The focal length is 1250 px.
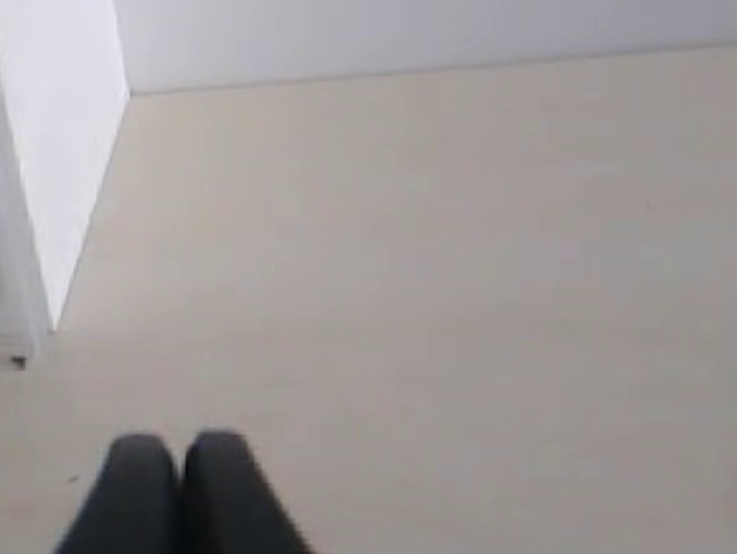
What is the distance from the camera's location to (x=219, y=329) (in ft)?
1.65

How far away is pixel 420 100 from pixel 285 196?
0.12 m

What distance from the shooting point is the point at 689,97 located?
655mm

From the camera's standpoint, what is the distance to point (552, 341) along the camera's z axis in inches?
19.06

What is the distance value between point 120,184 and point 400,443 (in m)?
0.25

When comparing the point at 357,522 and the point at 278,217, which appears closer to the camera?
the point at 357,522

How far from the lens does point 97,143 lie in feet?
2.02

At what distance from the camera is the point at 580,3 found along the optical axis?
0.68m

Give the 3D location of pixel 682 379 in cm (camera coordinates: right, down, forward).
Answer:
(10.7, 3.5, 46.1)

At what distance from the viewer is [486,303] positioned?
508mm

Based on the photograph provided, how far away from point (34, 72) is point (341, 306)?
15.7 cm

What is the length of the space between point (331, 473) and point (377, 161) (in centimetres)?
22.9

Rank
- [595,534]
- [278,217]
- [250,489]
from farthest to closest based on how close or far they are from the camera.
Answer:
[278,217], [595,534], [250,489]

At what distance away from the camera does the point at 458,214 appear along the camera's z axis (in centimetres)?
57.0

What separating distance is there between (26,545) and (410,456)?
130mm

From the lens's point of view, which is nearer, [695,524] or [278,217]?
[695,524]

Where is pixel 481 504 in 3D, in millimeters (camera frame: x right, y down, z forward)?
(34, 71, 410)

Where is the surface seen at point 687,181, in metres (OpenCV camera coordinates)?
(0.139, -0.043, 0.582)

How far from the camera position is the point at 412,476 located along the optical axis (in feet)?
1.39

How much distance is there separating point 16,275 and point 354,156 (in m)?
0.21

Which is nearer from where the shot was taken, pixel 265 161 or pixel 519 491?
pixel 519 491

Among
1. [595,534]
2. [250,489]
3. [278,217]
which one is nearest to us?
[250,489]

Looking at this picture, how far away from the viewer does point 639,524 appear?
401 mm
